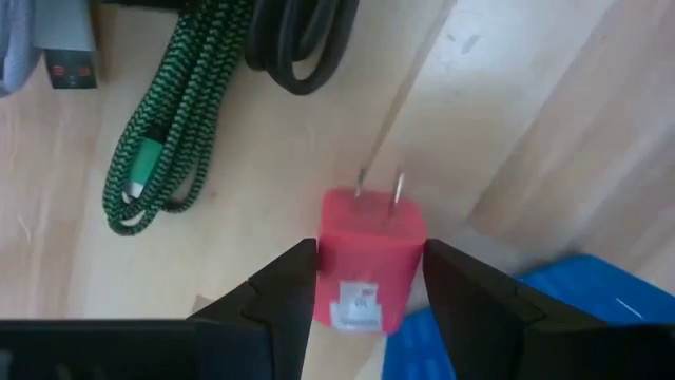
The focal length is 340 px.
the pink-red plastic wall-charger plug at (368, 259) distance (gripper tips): 1 cm
